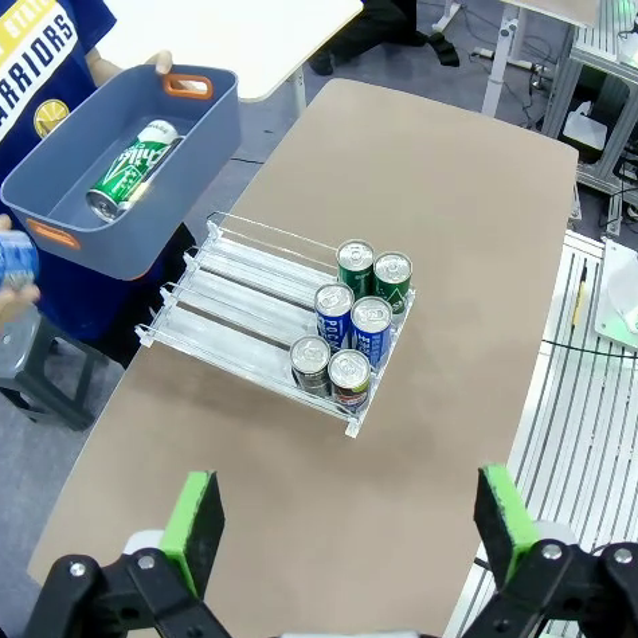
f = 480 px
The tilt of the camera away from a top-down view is 28°.
